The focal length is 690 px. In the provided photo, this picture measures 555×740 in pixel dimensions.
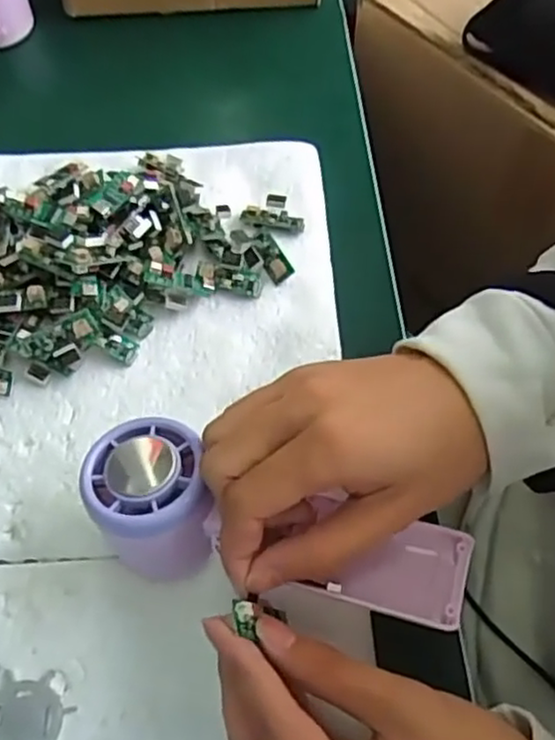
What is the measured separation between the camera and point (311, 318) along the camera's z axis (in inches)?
15.63

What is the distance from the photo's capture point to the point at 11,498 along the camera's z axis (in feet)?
1.128

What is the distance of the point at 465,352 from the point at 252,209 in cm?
19.1

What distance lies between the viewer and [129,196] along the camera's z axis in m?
0.405

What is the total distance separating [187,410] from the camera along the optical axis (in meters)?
0.369

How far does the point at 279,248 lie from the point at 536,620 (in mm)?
269

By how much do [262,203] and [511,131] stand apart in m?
0.208

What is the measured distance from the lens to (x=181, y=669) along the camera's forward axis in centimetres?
29.9

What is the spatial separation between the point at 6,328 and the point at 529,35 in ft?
1.306

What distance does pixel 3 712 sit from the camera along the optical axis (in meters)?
0.292

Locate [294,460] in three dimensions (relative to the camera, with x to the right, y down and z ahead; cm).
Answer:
(0.6, 3.5, 25.5)

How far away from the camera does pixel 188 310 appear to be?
0.397m

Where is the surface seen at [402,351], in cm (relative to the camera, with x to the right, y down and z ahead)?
(5.6, -0.7, 31.0)

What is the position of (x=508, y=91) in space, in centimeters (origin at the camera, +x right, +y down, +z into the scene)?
(16.4, -19.6, 50.3)

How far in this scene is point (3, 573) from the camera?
32.6 cm

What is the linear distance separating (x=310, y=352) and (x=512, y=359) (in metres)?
0.129

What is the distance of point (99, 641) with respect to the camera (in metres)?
0.308

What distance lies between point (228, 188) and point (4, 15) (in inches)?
9.05
